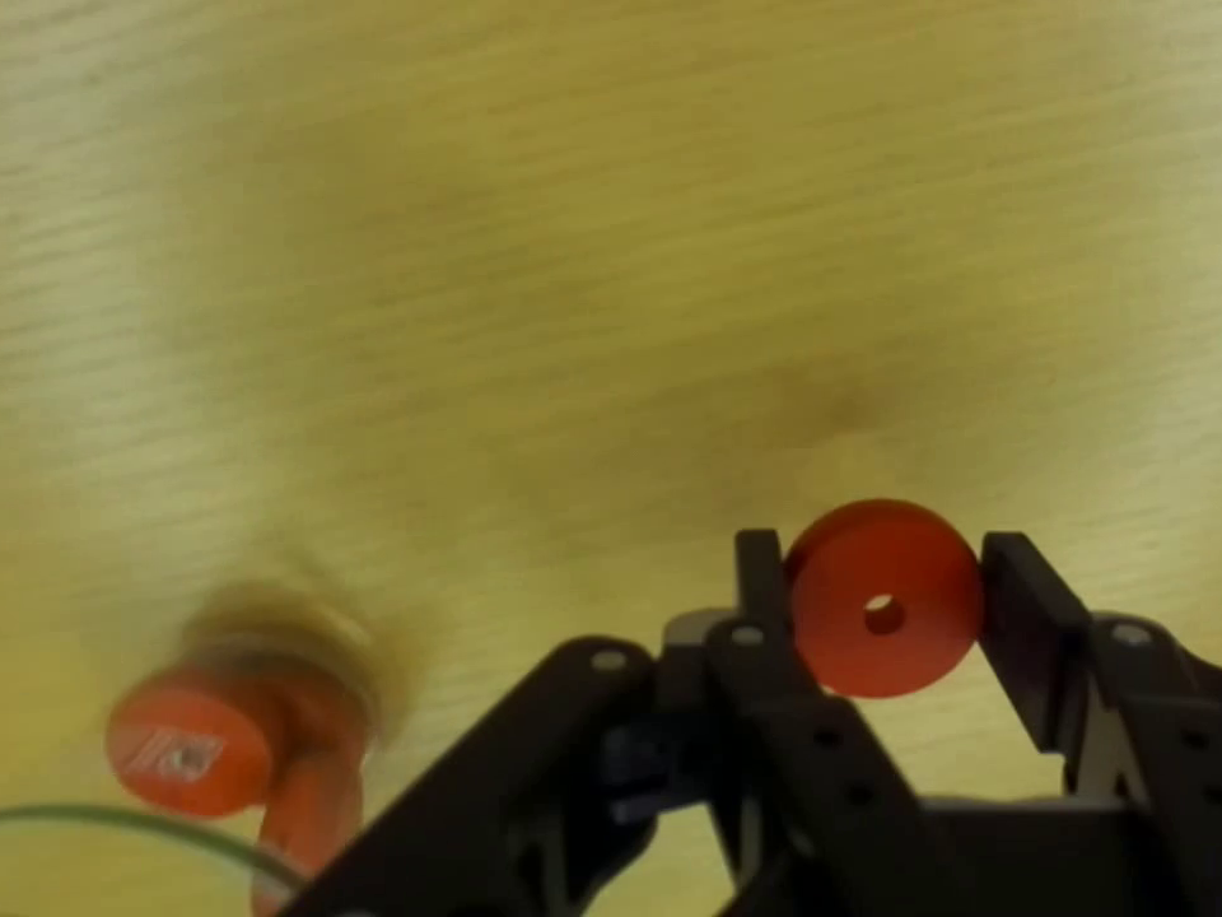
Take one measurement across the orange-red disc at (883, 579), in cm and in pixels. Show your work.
Physical size ≈ 3.6 cm
Opposite edges: (872, 499), (899, 696)
Size in pixels = √((899 − 872)² + (696 − 499)²) = 199 px
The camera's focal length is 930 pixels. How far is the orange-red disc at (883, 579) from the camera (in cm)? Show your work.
Distance = focal length × physical size / size in pixels = 930 × 3.6 / 199 = 16.8 cm
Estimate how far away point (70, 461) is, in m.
0.20
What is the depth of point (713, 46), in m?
0.17
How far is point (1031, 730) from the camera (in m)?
0.14
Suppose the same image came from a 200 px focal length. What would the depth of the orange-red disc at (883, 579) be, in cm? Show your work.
Distance = focal length × physical size / size in pixels = 200 × 3.6 / 199 = 3.6 cm
